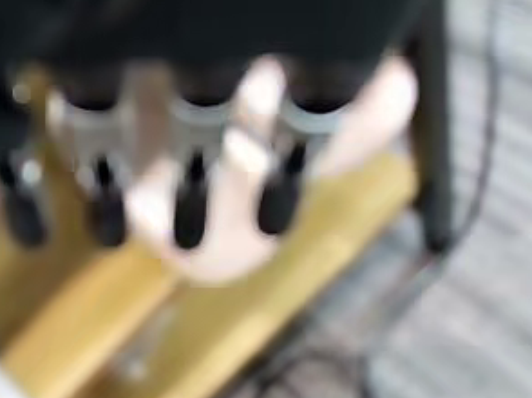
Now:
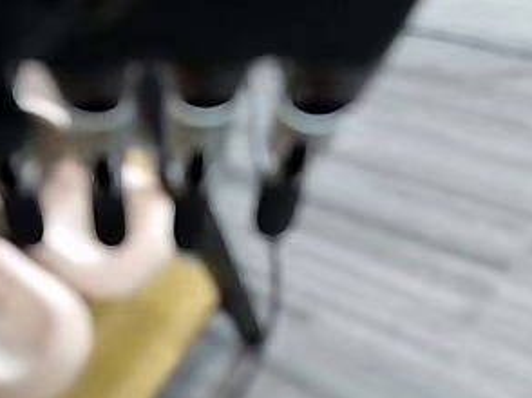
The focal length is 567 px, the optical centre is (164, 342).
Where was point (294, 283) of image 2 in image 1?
[504, 188]
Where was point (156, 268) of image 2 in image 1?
[367, 162]
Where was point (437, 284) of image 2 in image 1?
out of view
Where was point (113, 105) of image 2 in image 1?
on the gripper
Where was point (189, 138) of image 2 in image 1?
on the gripper
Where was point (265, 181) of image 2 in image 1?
on the gripper
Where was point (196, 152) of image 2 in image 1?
on the gripper
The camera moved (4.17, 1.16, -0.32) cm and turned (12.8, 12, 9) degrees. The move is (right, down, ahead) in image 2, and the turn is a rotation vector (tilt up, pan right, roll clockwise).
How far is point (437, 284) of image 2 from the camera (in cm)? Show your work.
Same point in image 1: out of view, so can't triangulate
Depth: about 63.8 cm
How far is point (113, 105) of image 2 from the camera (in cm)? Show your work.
Same point in image 1: it moves with the camera, so can't triangulate
Depth: about 15.2 cm
